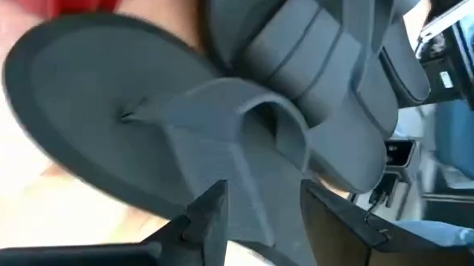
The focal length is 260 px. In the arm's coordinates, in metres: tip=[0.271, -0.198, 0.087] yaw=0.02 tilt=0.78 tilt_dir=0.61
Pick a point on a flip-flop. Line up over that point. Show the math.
Flip-flop: pixel (182, 148)
Where the gripper would land: (189, 178)
Gap right in the image ≈ -0.017 m
Gap up in the image ≈ 0.017 m
Image right, in the arm's axes = (cos(yaw), sin(yaw)) = (cos(0.02), sin(0.02)) = (1.000, 0.020)
Image up, in the arm's axes = (-sin(yaw), cos(yaw)) = (-0.020, 1.000)
Move = gap right × image right + gap up × image up = -0.017 × (1.000, 0.020) + 0.017 × (-0.020, 1.000) = (-0.017, 0.017) m
Target = tip + move = (0.271, -0.198) + (-0.017, 0.017) = (0.254, -0.181) m
Length of the move = √((-0.017)² + 0.017²) = 0.024 m
Lined up before the move (within 0.02 m)? 0.024 ≥ 0.02, so no
